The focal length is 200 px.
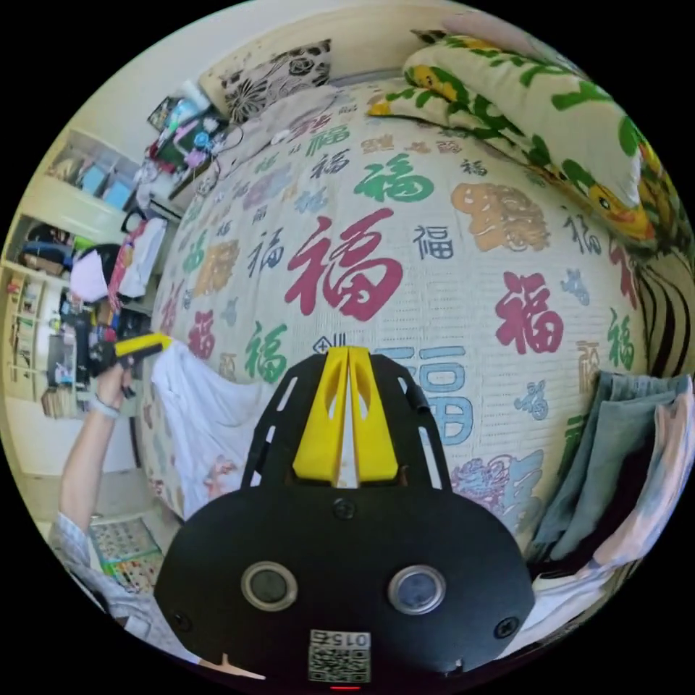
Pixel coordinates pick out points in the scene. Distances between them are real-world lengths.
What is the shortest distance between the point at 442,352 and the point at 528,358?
0.425 feet

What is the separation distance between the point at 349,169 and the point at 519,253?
0.388 meters

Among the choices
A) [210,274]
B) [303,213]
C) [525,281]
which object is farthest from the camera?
[210,274]

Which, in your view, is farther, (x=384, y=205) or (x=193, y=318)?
(x=193, y=318)

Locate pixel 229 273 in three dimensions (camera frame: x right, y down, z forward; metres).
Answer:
(-0.294, -0.198, 0.429)

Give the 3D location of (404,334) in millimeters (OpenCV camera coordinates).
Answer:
(77, -27, 277)

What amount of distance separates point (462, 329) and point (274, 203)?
0.514 m

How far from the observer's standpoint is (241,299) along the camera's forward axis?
0.397 m

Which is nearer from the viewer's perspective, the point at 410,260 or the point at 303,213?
the point at 410,260

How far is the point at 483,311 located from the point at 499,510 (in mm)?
297

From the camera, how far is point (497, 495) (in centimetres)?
20.2

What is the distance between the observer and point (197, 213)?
2.025ft

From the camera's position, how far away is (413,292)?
0.279 meters

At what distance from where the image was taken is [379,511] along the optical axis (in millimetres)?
44

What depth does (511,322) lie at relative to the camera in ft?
0.759

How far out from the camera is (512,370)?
225 millimetres

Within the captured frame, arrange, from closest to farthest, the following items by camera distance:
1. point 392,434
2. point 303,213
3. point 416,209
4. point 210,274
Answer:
point 392,434
point 416,209
point 303,213
point 210,274

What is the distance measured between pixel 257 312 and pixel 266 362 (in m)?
0.103

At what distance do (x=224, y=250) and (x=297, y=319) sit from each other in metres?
0.361

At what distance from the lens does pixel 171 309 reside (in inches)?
21.68

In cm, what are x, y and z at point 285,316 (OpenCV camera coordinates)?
(-11.2, -6.7, 34.6)

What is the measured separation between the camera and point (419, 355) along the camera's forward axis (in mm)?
267

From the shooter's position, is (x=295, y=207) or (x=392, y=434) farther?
(x=295, y=207)
